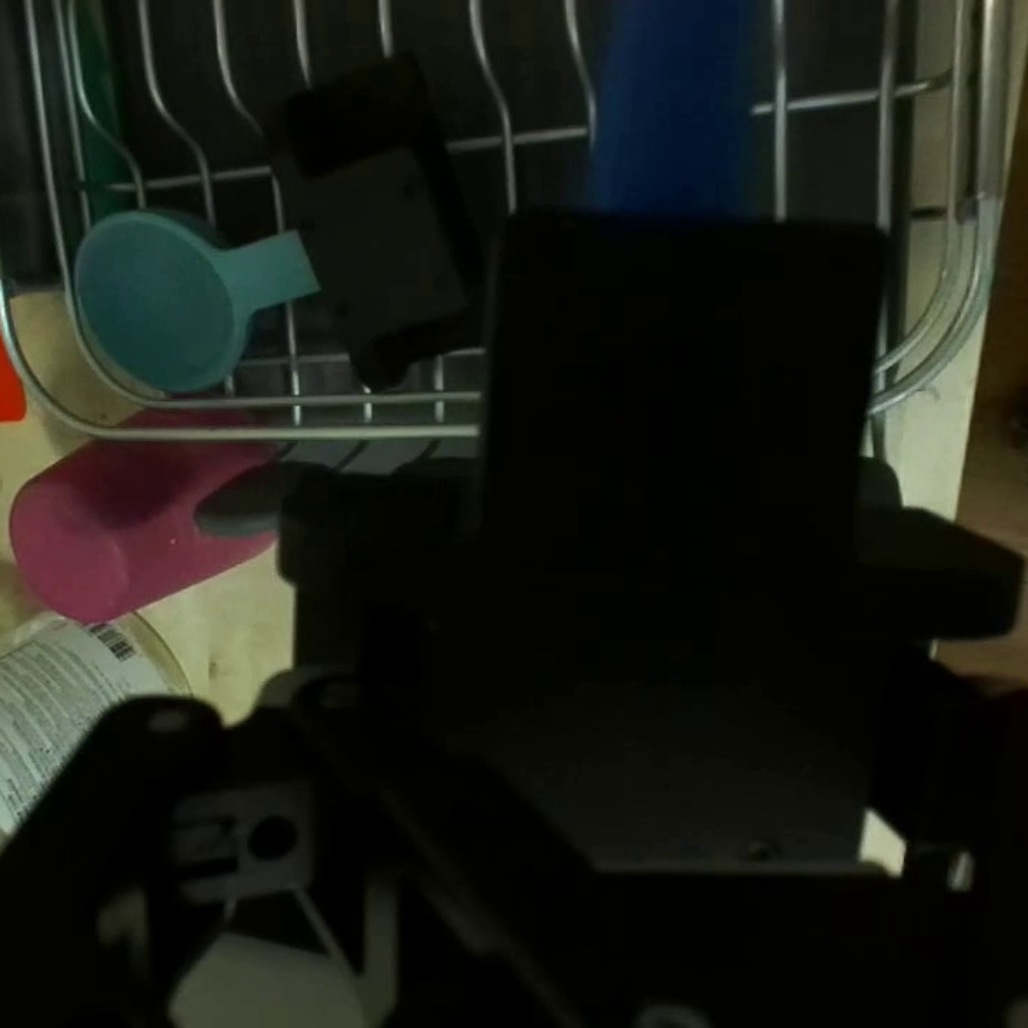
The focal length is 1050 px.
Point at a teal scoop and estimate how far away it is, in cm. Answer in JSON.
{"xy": [159, 304], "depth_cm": 39.6}
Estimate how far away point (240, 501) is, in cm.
30.6
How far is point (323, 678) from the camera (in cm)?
12.5
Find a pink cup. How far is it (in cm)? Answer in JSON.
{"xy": [109, 528], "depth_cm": 36.1}
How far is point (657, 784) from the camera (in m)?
0.135
